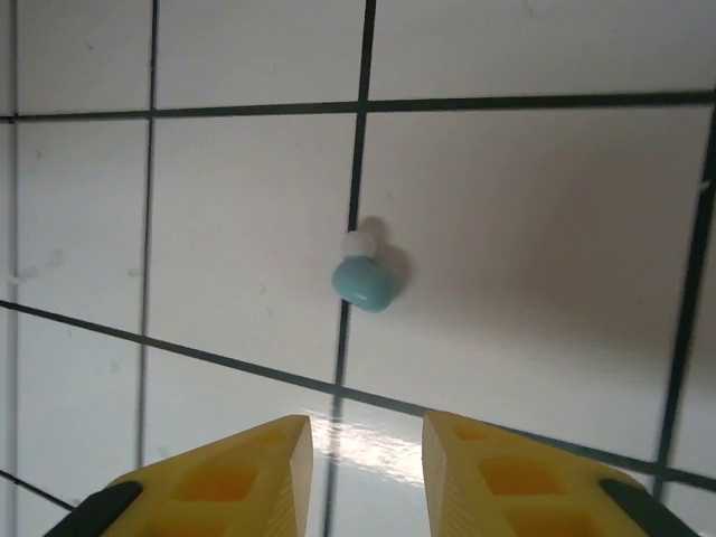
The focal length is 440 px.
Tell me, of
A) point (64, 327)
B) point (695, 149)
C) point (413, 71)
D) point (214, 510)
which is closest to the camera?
point (214, 510)

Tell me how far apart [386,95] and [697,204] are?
94mm

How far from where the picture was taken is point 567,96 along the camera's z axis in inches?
4.88

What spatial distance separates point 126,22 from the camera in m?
0.192

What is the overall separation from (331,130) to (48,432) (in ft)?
0.727

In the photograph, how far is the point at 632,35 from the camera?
4.60 inches

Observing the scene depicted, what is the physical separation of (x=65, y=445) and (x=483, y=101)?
10.13 inches

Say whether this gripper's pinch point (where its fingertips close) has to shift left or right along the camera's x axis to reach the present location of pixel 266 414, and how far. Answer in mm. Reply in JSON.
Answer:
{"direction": "left", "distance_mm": 38}

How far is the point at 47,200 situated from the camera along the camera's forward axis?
22.3 cm

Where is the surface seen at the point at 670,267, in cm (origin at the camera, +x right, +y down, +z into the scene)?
(8.3, -0.1, 11.7)

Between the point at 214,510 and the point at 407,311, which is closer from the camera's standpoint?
the point at 214,510

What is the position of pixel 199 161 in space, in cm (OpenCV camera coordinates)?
(-6.5, -4.6, 18.0)

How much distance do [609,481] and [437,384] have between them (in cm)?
8.4

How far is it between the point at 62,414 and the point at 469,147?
9.41 inches

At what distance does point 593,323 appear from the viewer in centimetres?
12.5

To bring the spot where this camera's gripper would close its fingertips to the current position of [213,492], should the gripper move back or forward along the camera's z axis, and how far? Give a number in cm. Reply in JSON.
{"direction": "back", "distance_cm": 2.2}

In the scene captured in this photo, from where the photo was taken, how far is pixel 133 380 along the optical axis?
0.671ft

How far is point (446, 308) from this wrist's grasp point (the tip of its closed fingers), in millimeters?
60

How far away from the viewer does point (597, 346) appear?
0.410ft

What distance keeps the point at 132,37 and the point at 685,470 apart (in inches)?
10.02

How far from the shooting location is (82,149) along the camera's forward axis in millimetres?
209

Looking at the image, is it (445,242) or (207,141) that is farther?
(207,141)

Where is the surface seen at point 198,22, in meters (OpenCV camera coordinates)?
(-0.064, -0.101, 0.176)

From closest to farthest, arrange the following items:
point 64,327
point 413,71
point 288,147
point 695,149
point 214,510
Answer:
point 214,510 < point 695,149 < point 413,71 < point 288,147 < point 64,327

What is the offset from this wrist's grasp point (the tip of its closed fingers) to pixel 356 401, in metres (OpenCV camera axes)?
(-0.003, 0.011, 0.065)

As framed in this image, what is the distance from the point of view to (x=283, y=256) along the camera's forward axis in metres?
0.166

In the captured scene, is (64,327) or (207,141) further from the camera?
(64,327)
